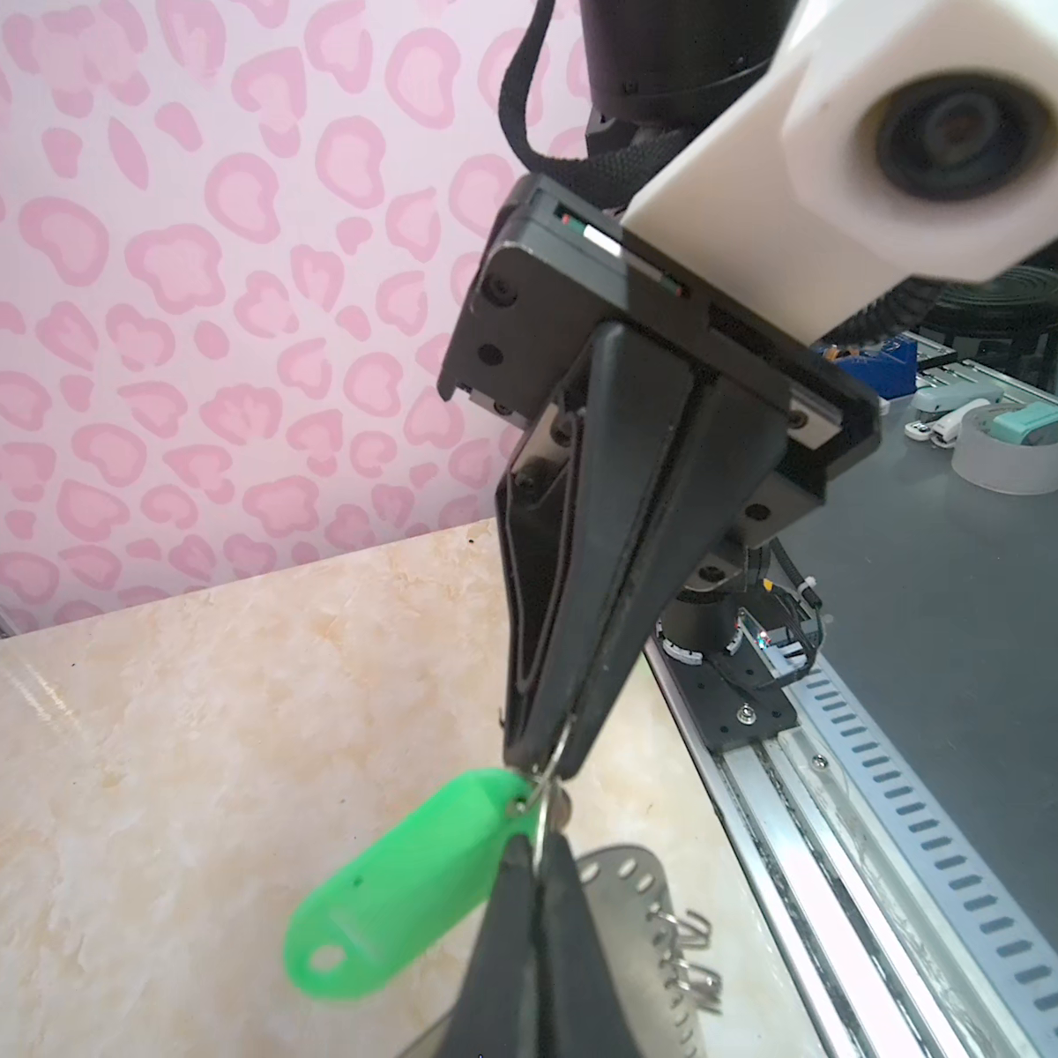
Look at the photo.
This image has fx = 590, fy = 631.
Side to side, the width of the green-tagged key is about 1.9 cm.
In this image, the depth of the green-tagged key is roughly 9.8 cm.
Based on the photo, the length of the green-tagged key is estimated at 5.2 cm.
